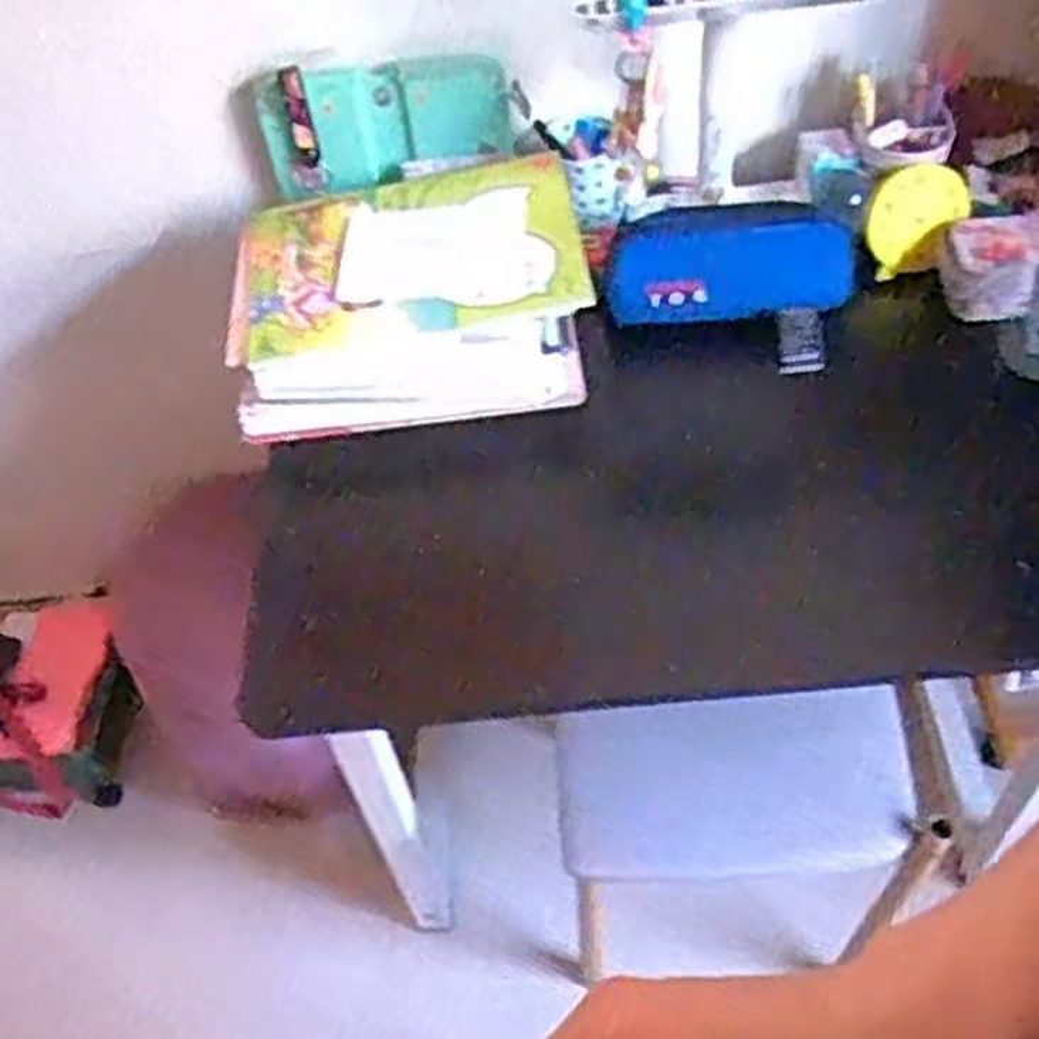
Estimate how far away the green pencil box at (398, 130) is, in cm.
103.9
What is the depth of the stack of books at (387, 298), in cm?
102.4
